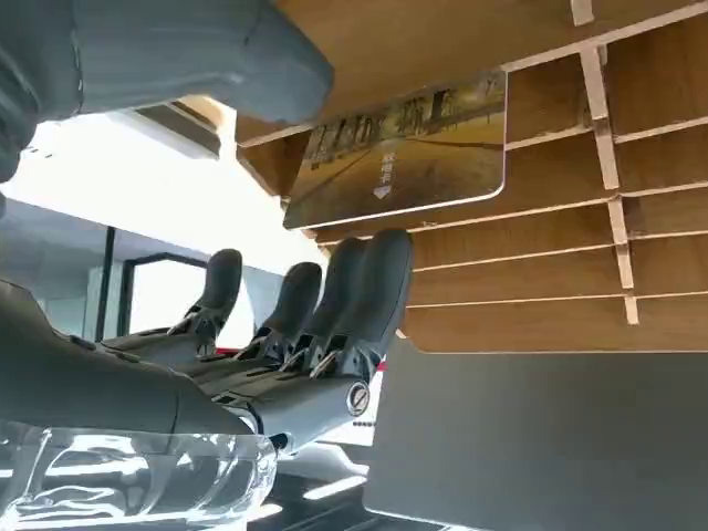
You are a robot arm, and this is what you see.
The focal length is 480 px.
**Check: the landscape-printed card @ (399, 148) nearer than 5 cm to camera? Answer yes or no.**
No.

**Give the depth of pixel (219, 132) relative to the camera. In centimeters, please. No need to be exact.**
Approx. 30 cm.

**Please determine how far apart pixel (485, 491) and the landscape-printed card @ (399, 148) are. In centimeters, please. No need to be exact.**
Approx. 24 cm.

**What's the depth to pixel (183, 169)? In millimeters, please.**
Approx. 295 mm.

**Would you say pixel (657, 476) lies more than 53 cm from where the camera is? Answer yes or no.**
No.

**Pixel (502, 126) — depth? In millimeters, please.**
Approx. 107 mm.

